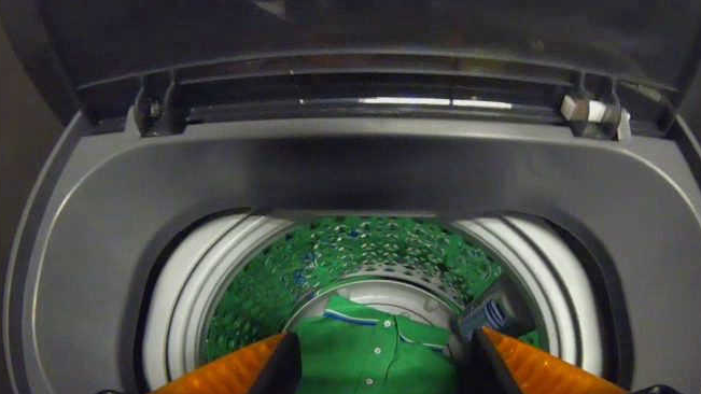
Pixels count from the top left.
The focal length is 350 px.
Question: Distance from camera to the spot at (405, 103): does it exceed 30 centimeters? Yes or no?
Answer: No

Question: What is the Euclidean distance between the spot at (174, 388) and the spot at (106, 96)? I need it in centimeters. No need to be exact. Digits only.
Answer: 21

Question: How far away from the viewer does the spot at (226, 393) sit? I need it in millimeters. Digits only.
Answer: 95

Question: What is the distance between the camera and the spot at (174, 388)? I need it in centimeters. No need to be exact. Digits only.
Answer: 9

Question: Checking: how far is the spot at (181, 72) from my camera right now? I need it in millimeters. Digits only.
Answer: 179

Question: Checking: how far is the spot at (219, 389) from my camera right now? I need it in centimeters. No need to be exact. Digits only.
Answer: 10

